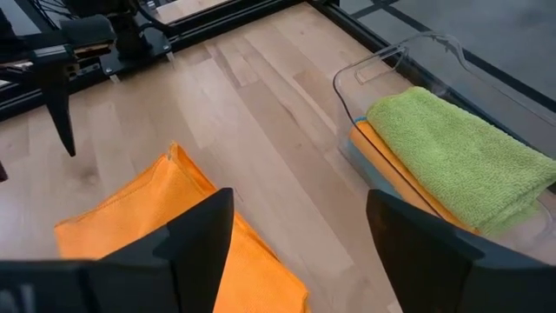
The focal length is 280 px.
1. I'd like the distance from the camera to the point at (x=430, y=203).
That's 26.6 centimeters.
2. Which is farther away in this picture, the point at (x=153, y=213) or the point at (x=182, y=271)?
I'd go with the point at (x=153, y=213).
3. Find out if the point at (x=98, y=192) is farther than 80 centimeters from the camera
no
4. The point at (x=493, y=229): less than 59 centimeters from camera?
yes
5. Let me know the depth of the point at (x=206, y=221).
About 7.6 centimeters from the camera.
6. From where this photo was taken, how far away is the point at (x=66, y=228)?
Maybe 35.1 centimeters.
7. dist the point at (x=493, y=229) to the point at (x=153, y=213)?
Estimated: 36.2 centimeters.
